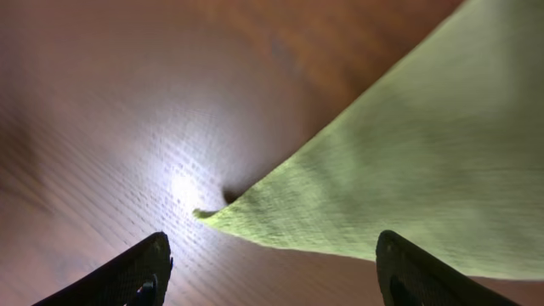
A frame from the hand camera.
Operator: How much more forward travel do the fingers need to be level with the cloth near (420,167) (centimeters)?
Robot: 6.9 centimeters
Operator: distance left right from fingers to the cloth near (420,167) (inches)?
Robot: right: 3.4 inches
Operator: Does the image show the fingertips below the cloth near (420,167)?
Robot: yes
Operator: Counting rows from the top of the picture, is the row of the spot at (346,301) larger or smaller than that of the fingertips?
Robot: larger
